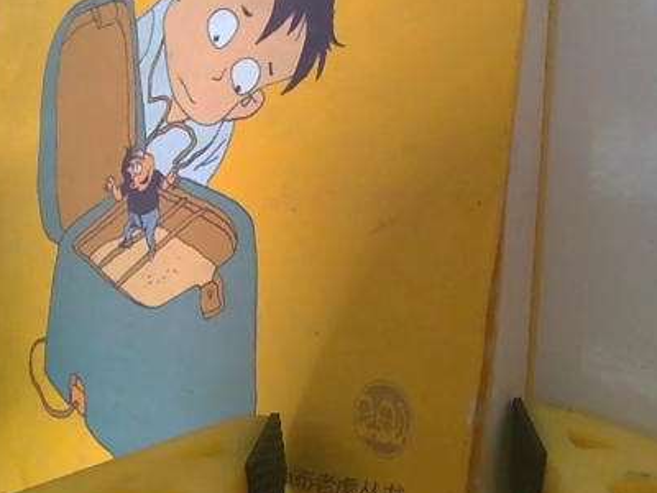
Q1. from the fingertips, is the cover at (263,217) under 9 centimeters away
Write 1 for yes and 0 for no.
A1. 1

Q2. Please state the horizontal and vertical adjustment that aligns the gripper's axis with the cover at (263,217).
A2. 2.0 centimeters left and 2.5 centimeters up

